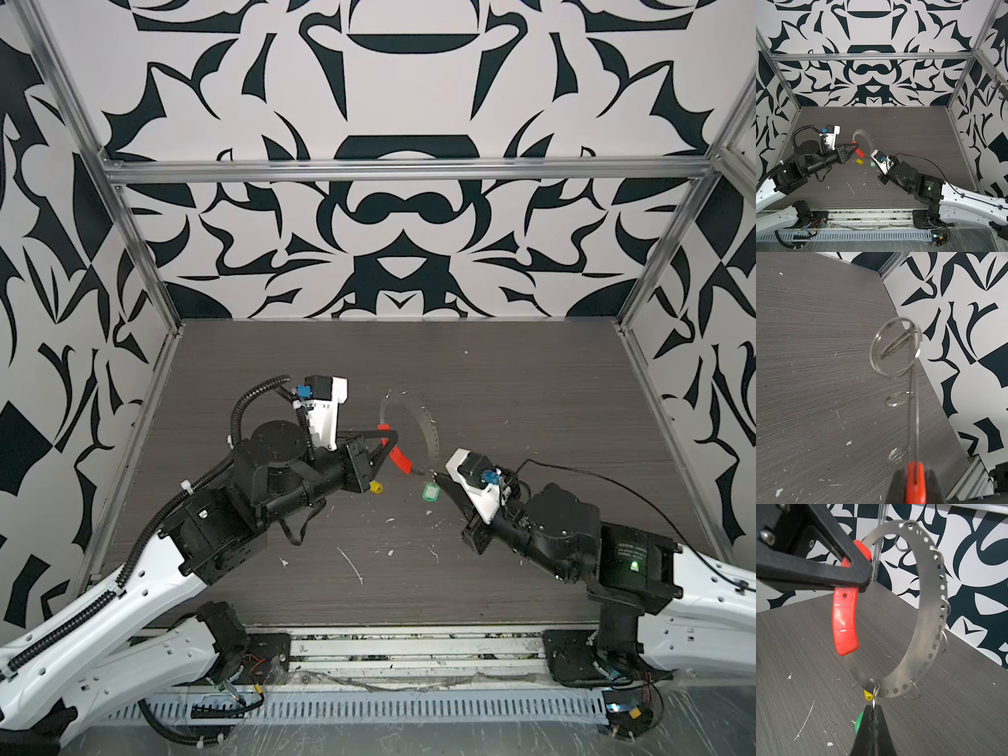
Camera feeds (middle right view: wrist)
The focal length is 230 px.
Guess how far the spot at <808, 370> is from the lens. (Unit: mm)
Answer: It's about 480 mm away.
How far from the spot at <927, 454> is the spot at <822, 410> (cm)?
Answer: Around 29.9 cm.
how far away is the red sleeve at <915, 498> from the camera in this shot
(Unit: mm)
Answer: Estimated at 80 mm.
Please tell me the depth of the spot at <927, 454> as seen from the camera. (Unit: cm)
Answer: 59.7 cm or so.
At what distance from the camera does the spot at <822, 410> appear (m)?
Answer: Roughly 0.461 m.
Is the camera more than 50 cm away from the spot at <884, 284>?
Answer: yes
